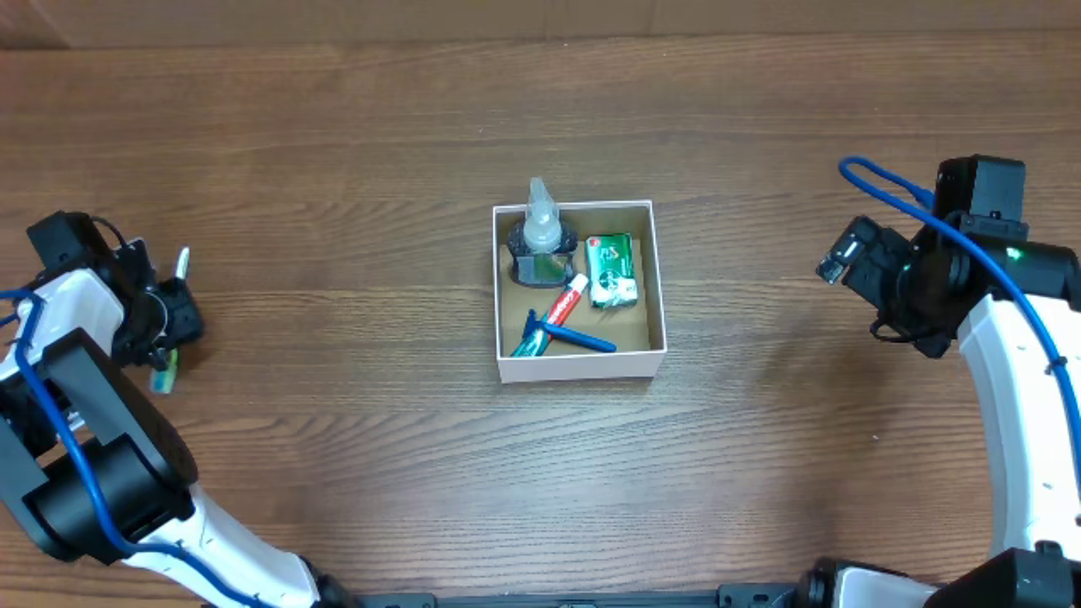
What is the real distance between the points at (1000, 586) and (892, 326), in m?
0.346
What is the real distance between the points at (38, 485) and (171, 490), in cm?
7.5
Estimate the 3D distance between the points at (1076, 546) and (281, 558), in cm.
57.9
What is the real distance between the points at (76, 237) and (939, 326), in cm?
80.7
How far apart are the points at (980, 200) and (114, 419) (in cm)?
62.4
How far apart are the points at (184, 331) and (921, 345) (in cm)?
74.8
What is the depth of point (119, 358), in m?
0.828
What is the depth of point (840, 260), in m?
0.723
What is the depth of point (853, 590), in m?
0.650
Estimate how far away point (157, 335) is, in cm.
80.9
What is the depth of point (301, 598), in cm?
65.1
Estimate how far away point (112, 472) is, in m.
0.482
